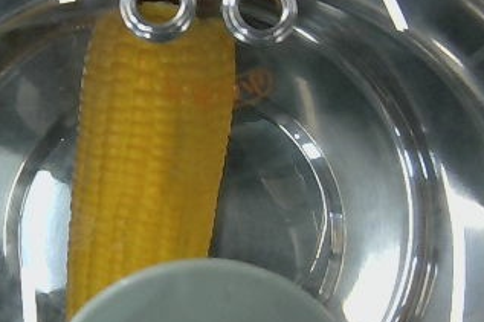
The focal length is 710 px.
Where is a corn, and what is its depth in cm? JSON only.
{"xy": [154, 174], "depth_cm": 22.2}
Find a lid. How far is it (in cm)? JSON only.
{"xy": [452, 174], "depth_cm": 23.8}
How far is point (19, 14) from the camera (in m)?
0.184
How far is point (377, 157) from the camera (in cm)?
26.3
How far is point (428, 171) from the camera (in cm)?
25.2
